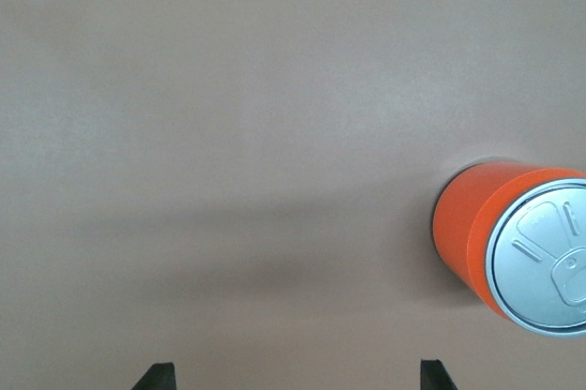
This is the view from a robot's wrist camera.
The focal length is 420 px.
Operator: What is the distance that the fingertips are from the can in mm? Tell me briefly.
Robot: Distance from the claw tips to the can is estimated at 343 mm.
